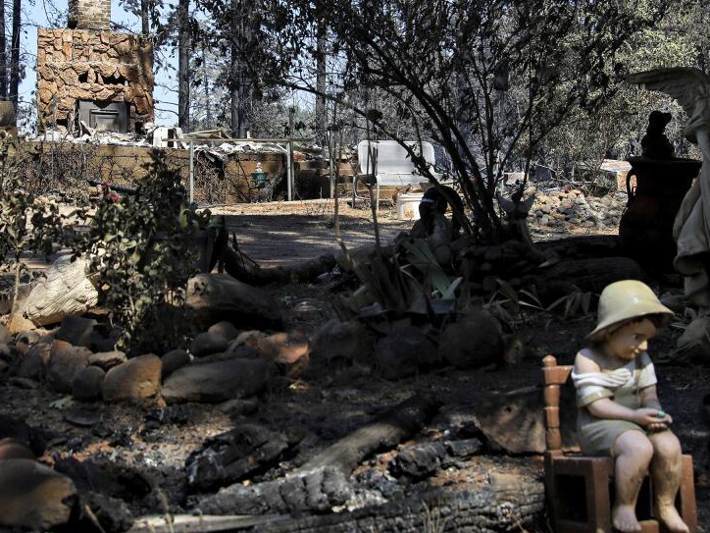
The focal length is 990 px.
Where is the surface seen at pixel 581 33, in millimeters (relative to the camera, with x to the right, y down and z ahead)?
(2336, -2412, 10400)

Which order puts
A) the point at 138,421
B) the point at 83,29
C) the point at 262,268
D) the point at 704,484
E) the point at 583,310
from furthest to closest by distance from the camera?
1. the point at 83,29
2. the point at 262,268
3. the point at 583,310
4. the point at 138,421
5. the point at 704,484

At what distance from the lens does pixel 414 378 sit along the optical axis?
18.8 feet

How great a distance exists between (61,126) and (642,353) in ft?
69.8

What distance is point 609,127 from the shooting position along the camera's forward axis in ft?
81.9

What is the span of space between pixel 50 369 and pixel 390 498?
2.65m

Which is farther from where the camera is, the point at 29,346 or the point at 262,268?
the point at 262,268

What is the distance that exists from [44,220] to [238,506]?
3.42 metres

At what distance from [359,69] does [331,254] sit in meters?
1.74

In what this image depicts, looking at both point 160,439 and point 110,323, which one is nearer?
point 160,439

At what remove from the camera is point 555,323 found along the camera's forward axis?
23.3ft

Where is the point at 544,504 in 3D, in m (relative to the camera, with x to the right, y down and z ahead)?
(0.64, 0.81, 3.47)

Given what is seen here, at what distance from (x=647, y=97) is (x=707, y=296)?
21637mm

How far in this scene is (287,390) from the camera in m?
5.41

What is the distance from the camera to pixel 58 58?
73.9ft

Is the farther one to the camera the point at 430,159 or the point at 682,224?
the point at 430,159

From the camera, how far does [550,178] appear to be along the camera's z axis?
2266cm

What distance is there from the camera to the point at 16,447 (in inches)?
148

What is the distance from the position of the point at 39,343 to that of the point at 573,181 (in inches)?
655

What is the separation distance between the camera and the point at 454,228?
913 centimetres

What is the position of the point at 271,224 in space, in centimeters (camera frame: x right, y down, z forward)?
(-126, -63, 1479)

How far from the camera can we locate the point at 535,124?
32.7 feet

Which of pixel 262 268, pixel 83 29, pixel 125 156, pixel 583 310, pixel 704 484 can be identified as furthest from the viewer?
pixel 83 29
